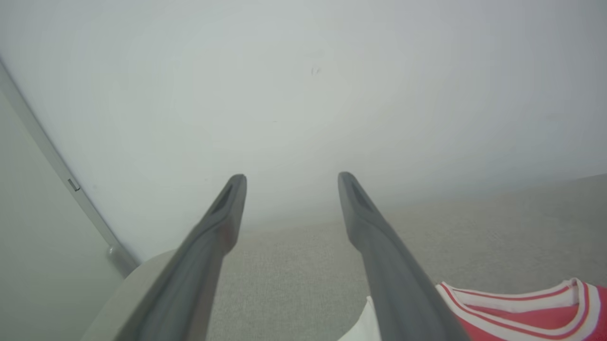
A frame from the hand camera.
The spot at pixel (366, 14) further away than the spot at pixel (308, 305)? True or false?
true
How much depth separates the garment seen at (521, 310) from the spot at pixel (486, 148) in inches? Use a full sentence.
Along the optical axis, the spot at pixel (486, 148) is offset behind the garment seen at (521, 310) by 13.2 inches.
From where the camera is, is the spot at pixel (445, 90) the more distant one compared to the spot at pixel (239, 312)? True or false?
true
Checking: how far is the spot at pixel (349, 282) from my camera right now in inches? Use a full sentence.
The distance between the lens and the spot at pixel (349, 282) is 12.0 inches.
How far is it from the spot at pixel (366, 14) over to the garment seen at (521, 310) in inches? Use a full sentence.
The Euclidean distance from the spot at pixel (366, 14) to the garment seen at (521, 310) measures 20.0 inches.
